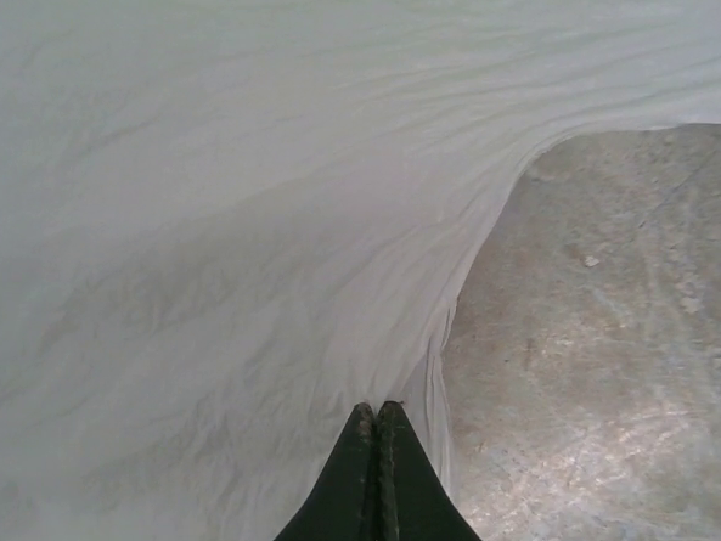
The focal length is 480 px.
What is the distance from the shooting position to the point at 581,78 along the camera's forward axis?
12.5 cm

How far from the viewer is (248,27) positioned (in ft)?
0.406

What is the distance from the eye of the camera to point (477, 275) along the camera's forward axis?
12.4 centimetres

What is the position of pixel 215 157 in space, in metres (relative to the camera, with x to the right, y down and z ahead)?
(-0.037, -0.029, 0.123)

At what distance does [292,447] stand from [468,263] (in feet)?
0.215

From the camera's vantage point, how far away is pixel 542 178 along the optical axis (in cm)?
12.4

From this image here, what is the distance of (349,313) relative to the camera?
0.123 m

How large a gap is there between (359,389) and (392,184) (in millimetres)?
53

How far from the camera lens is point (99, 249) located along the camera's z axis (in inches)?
4.76

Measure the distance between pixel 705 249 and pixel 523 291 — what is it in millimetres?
51

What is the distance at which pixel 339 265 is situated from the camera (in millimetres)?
123

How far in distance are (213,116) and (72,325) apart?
0.211 ft

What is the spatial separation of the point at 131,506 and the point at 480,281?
0.106 metres

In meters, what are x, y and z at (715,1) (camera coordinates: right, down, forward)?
(0.096, -0.073, 0.125)

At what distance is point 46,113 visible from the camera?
12.2 centimetres

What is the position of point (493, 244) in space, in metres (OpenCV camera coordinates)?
(0.035, -0.007, 0.124)

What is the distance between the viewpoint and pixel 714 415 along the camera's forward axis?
0.124m
